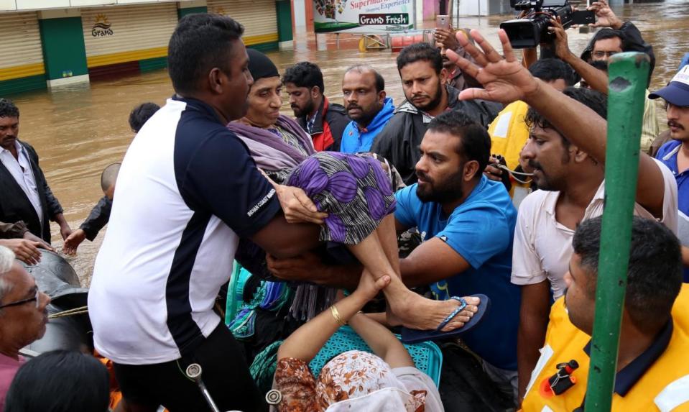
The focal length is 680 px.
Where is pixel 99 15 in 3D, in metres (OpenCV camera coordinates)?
(-6.96, -5.41, 19.42)

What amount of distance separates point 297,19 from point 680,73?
2762cm

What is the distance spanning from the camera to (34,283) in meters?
2.79

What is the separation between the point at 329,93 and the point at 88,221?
32.9 feet

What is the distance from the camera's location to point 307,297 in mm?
3092

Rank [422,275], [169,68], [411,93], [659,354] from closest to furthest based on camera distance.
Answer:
[659,354], [169,68], [422,275], [411,93]

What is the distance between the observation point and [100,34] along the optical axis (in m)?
19.5

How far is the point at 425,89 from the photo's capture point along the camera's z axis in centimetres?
496

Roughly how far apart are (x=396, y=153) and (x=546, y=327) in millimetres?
2097

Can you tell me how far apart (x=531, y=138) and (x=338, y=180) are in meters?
0.96

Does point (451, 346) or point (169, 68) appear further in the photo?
point (451, 346)

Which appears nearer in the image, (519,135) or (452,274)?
(452,274)

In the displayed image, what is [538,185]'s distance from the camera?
2824 mm

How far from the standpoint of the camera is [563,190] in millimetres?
2814

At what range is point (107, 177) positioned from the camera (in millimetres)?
5316

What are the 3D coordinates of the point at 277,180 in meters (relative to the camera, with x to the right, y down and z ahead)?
(-0.27, -0.10, 2.72)

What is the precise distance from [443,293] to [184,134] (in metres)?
1.65

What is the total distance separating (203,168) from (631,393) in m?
1.40

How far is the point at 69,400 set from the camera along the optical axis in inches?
73.5

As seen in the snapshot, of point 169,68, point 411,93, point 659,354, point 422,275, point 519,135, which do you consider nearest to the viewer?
point 659,354

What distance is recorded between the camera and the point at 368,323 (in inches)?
114

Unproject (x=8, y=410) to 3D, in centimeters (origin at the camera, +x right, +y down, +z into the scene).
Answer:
(-92, 56, 188)

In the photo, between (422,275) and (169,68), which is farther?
(422,275)
